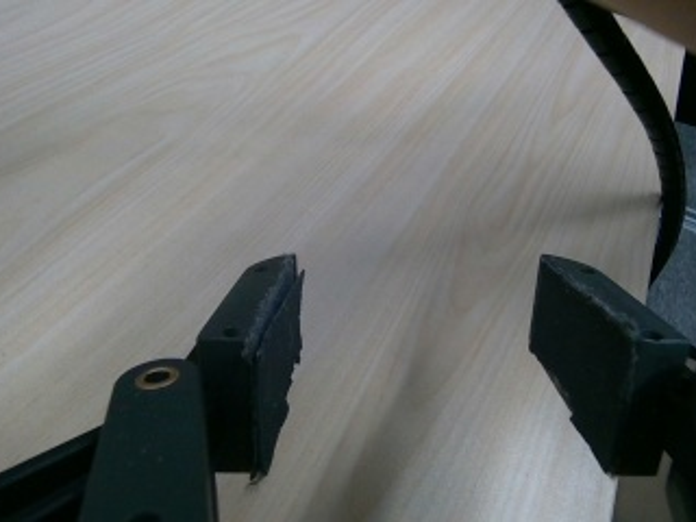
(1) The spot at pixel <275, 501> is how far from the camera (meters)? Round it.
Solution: 0.14 m.
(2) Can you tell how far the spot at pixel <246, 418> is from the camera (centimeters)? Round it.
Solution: 7 cm.
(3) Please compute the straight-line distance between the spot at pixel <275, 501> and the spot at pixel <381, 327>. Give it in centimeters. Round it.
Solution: 7 cm.
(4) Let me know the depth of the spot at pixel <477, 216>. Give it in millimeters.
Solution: 219 mm.
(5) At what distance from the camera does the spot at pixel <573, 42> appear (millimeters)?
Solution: 341 mm.
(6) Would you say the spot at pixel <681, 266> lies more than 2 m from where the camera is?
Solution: Nope.
